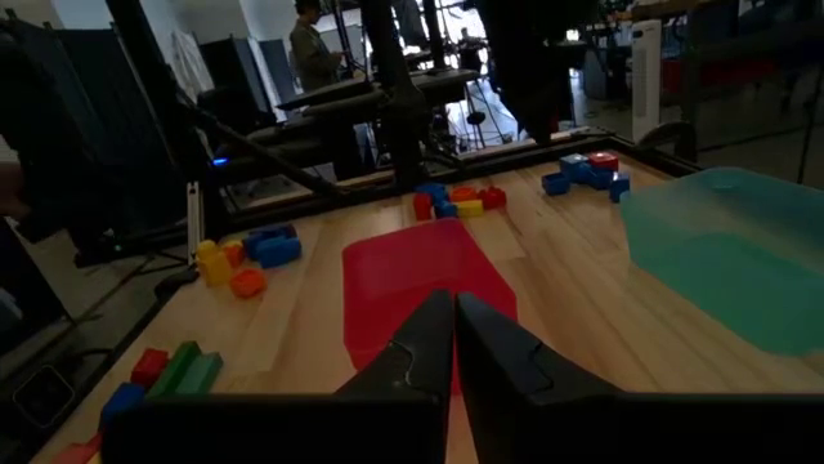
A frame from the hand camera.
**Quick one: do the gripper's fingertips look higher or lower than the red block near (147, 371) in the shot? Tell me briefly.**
The gripper's fingertips are higher in the shot.

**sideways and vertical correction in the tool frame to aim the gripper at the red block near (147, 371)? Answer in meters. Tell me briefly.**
Move the gripper 0.255 meters left and 0.191 meters down.

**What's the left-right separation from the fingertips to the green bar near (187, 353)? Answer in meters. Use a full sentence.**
With respect to the gripper tips, the lateral displacement of the green bar near (187, 353) is 0.231 meters left.

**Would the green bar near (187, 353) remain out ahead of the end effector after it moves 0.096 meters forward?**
Yes

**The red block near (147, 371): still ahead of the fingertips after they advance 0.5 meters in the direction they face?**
No

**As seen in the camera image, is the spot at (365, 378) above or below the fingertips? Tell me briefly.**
The spot at (365, 378) appears below the fingertips in the camera image.

